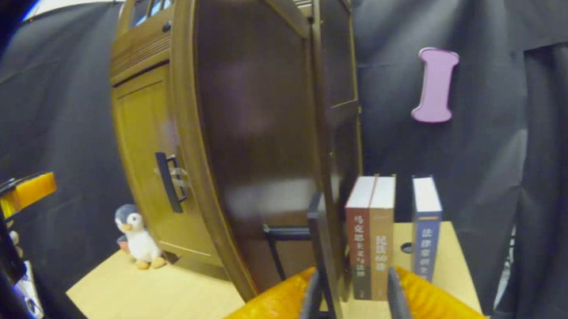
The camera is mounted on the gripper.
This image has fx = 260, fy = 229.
[INFO] the point at (444, 268) z-depth (millimeters): 464
[INFO] distance from camera to the point at (514, 176) (millimeters): 637
[INFO] est. distance the point at (312, 138) to the point at (153, 90) (millimeters): 377
[INFO] camera proximity the point at (153, 90) vs the point at (468, 141): point at (153, 90)
[INFO] dist the point at (356, 146) to the point at (444, 268) (millimeters): 415
